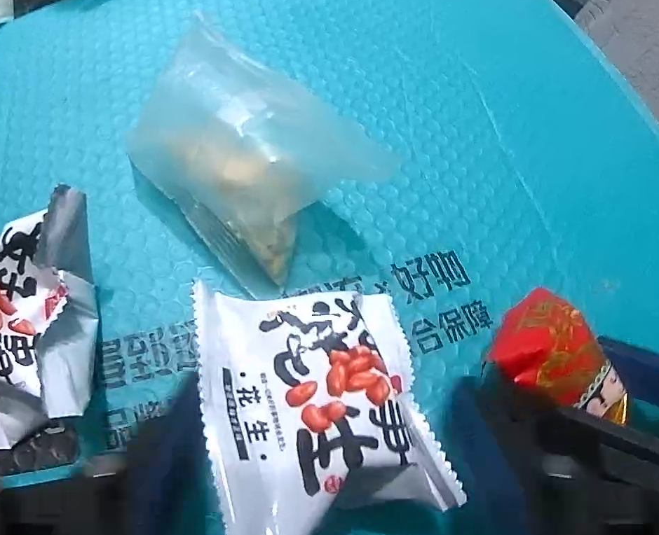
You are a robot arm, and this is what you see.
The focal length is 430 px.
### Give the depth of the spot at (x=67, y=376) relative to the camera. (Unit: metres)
The camera is 0.092 metres from the spot at (x=67, y=376).

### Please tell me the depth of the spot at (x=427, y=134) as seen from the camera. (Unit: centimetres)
I'd estimate 18.6 centimetres.

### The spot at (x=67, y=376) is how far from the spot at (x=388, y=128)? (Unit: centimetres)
They're about 15.8 centimetres apart.

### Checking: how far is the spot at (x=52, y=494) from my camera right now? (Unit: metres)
0.061 metres.

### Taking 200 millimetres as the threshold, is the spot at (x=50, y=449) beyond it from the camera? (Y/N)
N

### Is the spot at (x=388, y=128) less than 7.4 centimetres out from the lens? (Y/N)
N

